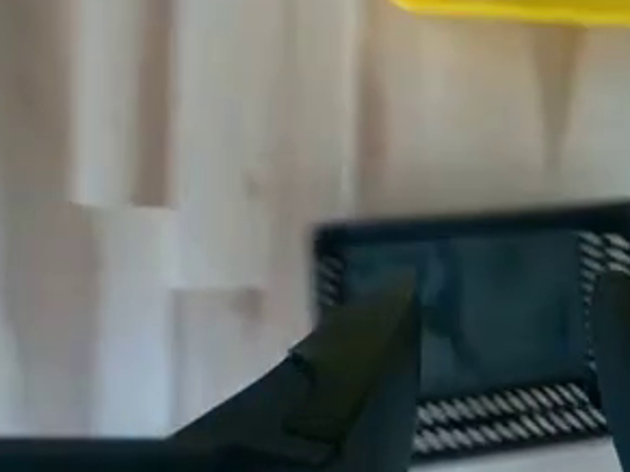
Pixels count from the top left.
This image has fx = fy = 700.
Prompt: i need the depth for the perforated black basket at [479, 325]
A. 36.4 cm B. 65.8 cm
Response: A

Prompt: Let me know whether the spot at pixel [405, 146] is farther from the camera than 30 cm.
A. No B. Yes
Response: B

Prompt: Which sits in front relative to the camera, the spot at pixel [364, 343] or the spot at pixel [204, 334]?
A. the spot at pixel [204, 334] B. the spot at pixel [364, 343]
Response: B

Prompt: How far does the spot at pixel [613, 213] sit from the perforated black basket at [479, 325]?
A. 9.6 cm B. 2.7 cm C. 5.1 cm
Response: A

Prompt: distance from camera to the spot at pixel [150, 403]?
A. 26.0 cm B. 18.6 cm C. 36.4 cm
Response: C

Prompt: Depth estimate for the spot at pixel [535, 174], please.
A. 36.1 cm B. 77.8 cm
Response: A

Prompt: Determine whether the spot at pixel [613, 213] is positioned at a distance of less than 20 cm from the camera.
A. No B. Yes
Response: A

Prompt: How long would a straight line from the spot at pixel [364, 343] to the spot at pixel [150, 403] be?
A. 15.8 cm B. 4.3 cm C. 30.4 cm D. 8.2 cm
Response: C

